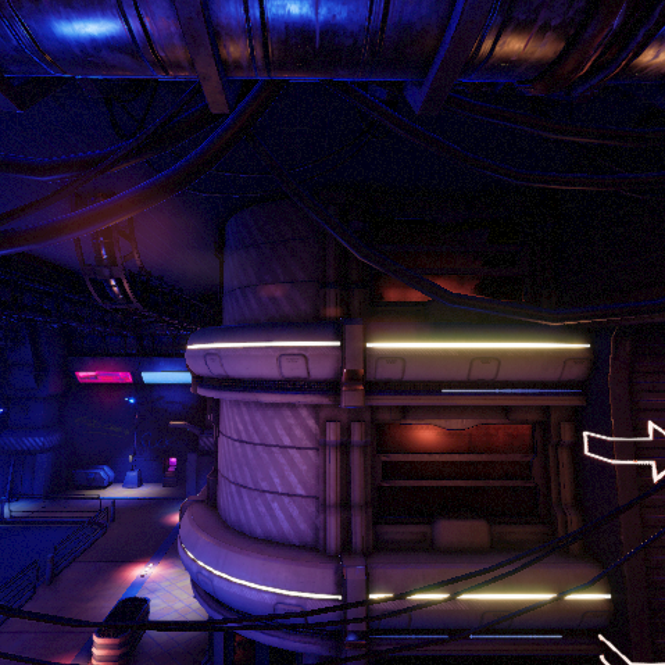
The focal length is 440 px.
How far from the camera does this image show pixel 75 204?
10376mm

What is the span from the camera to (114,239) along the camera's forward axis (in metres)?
10.6

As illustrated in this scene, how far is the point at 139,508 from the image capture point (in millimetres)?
26109

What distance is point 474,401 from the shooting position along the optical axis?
9.40 m

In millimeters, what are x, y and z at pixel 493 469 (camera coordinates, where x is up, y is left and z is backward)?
(-2984, -3508, -10263)

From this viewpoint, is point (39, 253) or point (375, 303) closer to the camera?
point (375, 303)

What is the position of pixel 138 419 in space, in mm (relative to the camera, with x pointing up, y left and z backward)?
(-6197, 14060, -31656)

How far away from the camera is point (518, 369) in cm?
926

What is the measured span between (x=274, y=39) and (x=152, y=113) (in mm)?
5502

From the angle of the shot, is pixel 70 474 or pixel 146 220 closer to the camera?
pixel 146 220

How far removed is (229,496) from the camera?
35.5 ft

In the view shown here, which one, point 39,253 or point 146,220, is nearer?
point 146,220

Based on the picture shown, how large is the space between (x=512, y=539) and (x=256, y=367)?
6541 mm

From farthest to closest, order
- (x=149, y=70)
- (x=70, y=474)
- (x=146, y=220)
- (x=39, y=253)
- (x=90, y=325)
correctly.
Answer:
(x=70, y=474), (x=90, y=325), (x=39, y=253), (x=146, y=220), (x=149, y=70)

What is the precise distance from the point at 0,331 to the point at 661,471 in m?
30.1

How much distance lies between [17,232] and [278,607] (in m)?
8.19

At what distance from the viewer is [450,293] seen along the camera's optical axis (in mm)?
3709

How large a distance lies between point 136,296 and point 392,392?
24.9 ft

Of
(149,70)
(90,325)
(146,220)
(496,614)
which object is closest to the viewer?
(149,70)

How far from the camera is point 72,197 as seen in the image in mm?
10345

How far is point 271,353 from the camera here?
9083 millimetres

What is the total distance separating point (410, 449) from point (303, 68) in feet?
28.4

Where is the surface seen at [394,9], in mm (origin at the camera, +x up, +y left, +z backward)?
(1858, -353, -2447)
